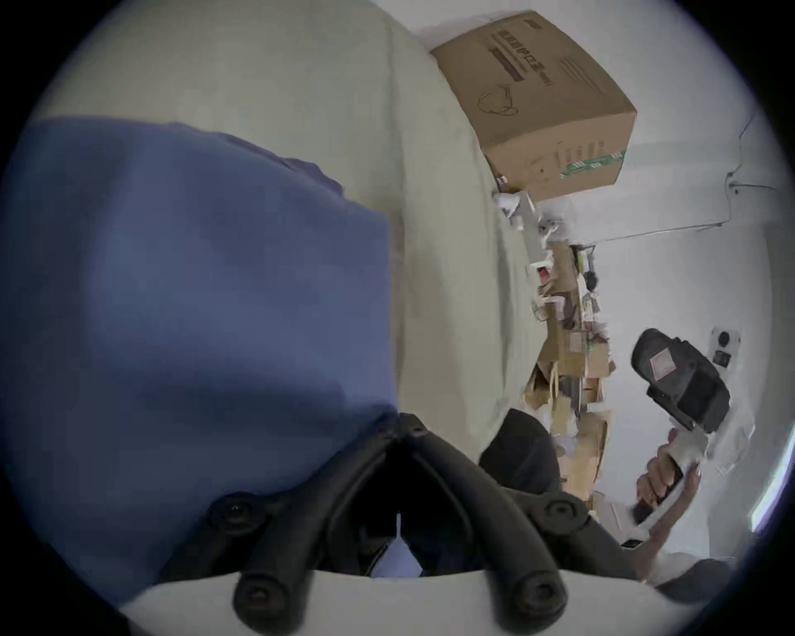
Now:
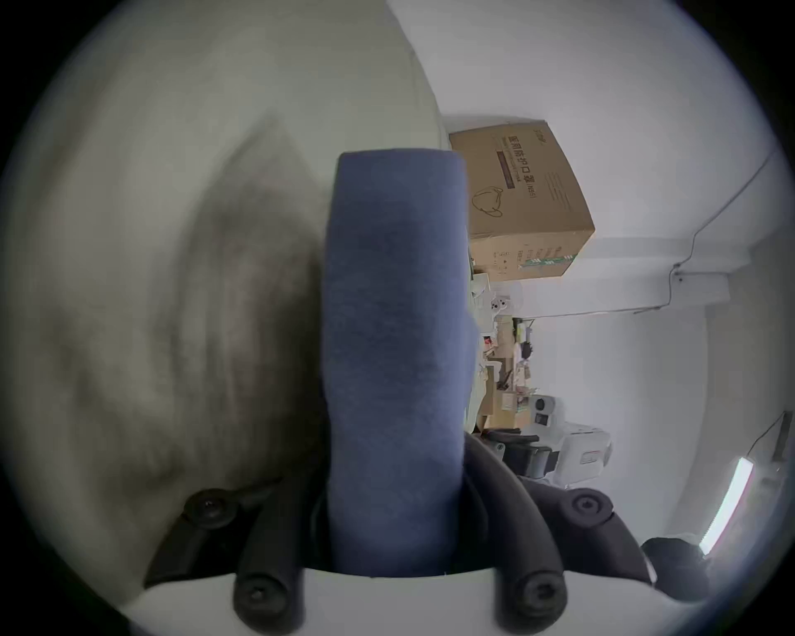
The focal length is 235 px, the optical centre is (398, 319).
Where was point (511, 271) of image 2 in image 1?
[554, 184]
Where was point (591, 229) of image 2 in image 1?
[633, 111]
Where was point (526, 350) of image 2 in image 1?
[590, 281]
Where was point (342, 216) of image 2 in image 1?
moved
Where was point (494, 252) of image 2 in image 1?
[524, 160]
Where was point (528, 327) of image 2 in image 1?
[589, 254]
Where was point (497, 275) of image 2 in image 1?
[539, 191]
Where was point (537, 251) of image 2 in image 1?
[576, 150]
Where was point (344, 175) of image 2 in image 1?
moved
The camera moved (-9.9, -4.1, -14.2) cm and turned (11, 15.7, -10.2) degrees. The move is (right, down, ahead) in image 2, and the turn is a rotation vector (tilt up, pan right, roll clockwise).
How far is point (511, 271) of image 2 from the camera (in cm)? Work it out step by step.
Match in image 1: (554, 184)
Lens distortion: too large to triangulate
Depth by eye ~ 103.8 cm
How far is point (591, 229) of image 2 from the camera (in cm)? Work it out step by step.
Match in image 1: (633, 111)
Lens distortion: too large to triangulate
Depth by eye ~ 59.3 cm
